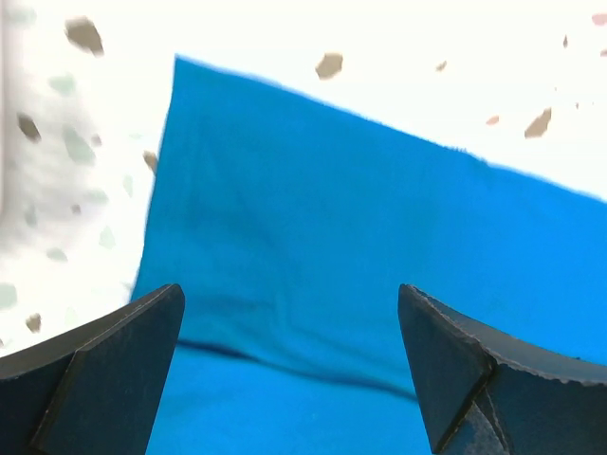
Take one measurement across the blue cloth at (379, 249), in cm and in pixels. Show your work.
Real size: about 17.1 cm
Edges: (341, 379), (413, 138)
Size in the image = sqrt((413 - 341)^2 + (379 - 138)^2) = 252 px
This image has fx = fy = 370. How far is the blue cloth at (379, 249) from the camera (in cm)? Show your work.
Distance = focal length * real size / size in the image = 370 * 17.1 / 252 = 25.1 cm
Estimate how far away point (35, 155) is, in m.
0.203
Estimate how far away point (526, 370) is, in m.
0.066
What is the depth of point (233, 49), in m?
0.203
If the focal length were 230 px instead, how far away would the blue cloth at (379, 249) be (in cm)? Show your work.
Distance = focal length * real size / size in the image = 230 * 17.1 / 252 = 15.6 cm
